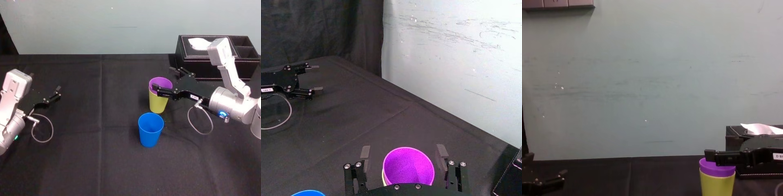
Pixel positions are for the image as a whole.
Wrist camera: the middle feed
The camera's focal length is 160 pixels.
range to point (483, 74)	0.594 m
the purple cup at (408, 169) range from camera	0.212 m
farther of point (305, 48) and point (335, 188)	point (305, 48)
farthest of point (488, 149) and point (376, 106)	point (376, 106)
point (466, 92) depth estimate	0.671 m
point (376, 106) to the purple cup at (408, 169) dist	0.278 m
